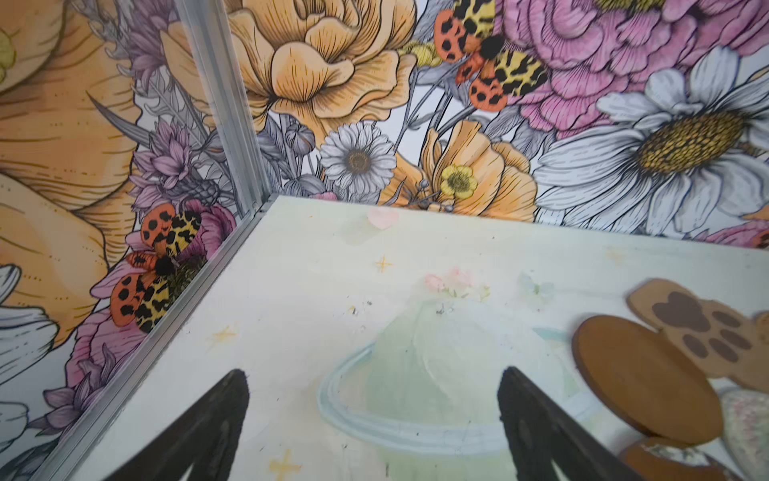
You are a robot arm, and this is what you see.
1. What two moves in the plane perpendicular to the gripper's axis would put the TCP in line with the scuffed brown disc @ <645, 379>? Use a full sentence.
Aligning the claw with the scuffed brown disc @ <645, 379> in the gripper's own frame takes 250 mm right and 137 mm down.
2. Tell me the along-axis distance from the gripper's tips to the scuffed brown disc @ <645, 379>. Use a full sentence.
Depth-wise, along the approach, the scuffed brown disc @ <645, 379> lies in front of the fingers by 100 mm.
